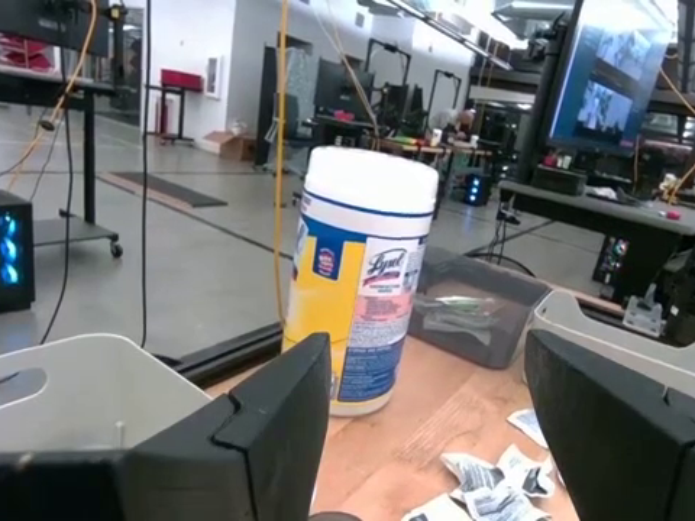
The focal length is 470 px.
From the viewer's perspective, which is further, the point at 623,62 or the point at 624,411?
the point at 623,62

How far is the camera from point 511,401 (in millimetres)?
455

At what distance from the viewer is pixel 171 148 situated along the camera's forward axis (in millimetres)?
5600

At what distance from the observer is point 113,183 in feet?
14.278

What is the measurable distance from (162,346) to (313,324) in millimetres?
1755

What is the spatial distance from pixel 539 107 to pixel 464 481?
3.196 feet

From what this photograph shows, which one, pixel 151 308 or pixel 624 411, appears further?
pixel 151 308

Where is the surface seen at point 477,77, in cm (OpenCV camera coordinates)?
(143.2, -201.5, 507.3)

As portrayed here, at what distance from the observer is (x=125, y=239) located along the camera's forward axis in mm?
3065

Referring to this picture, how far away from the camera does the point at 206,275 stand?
2.704 meters

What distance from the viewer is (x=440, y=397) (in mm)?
446

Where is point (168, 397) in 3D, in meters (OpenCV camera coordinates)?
(-0.107, 0.083, 0.290)

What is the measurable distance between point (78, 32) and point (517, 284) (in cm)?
211.3

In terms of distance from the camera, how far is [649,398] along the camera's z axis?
0.067m

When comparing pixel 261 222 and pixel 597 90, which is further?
pixel 261 222

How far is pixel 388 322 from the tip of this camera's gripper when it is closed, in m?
0.266

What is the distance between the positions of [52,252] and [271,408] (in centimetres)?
312.4

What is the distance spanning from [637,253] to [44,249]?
9.625 ft

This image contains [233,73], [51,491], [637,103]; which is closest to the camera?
[51,491]

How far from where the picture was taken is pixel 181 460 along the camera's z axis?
0.046 metres

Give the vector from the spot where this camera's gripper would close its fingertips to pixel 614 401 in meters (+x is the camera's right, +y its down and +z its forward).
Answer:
(0.022, 0.001, -0.040)

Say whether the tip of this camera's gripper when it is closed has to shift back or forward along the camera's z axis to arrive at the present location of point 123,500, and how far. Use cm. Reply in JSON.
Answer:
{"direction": "back", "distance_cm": 7.1}

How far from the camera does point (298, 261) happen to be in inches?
14.99

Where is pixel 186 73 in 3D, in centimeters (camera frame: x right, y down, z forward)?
(-187.0, -218.8, 562.1)

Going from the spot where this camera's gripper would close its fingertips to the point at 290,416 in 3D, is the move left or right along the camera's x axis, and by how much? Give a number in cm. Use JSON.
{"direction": "left", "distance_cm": 2.7}

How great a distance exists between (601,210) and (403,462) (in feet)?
3.042

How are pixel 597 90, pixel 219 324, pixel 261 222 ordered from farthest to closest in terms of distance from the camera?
1. pixel 261 222
2. pixel 219 324
3. pixel 597 90
